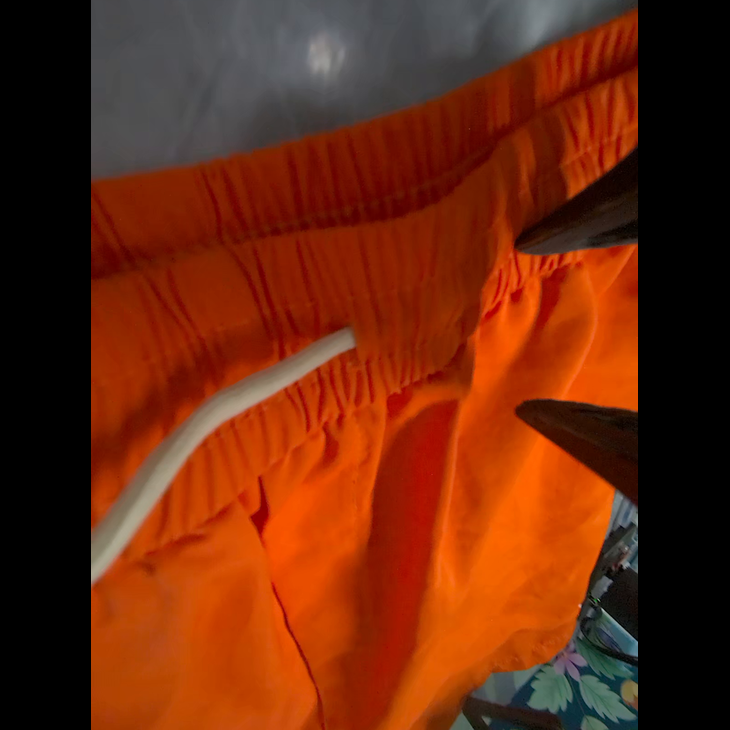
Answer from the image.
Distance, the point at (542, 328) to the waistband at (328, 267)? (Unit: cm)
8.4 centimeters
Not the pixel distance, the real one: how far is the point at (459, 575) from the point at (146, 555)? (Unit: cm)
12.9 centimeters
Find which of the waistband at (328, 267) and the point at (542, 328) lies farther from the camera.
The point at (542, 328)
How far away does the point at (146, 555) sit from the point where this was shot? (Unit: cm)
7.4 centimeters
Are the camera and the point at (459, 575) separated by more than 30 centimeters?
No
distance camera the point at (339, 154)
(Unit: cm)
5.8 centimeters
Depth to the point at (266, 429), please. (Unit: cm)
7.3 centimeters
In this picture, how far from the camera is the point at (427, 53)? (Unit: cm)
6.1 centimeters
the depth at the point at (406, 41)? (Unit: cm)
5.7 centimeters
